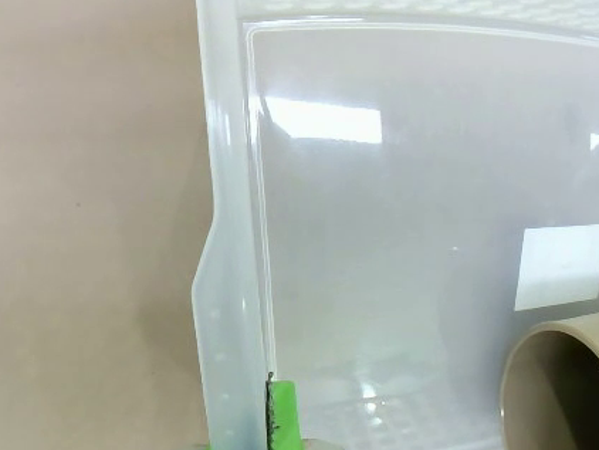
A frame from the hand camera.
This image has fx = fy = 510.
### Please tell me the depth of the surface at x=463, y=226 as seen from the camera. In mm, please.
197

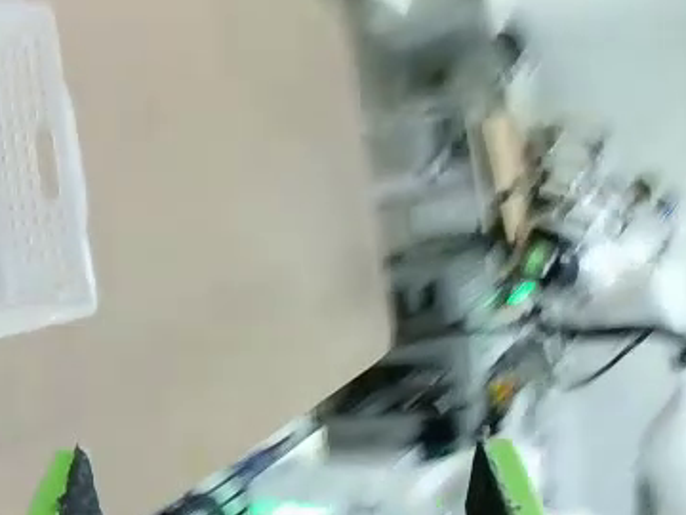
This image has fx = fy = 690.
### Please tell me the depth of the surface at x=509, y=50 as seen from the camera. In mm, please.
2938

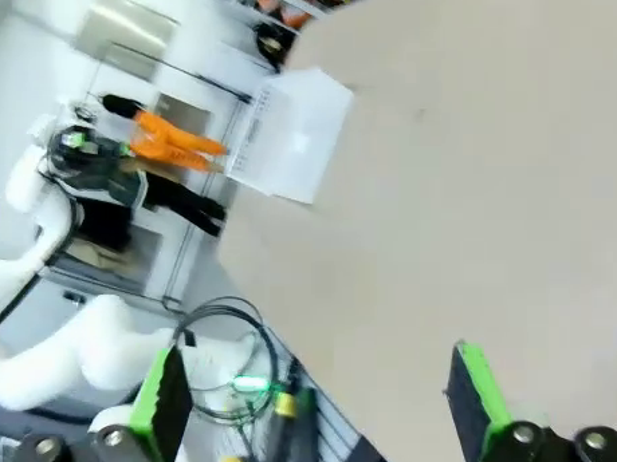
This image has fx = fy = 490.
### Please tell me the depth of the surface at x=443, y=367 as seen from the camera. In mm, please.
420

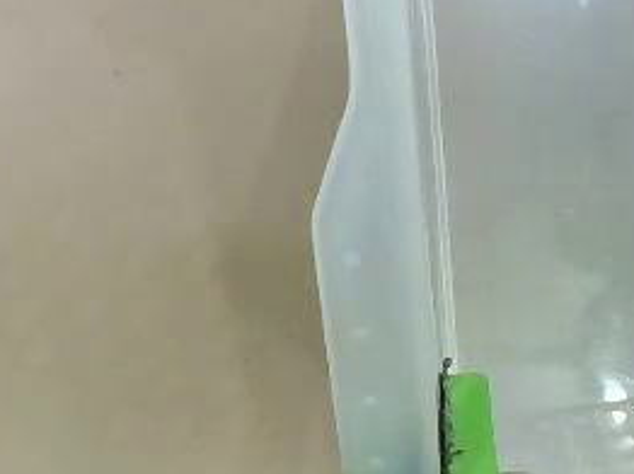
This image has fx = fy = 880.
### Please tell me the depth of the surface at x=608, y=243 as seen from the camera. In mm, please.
195

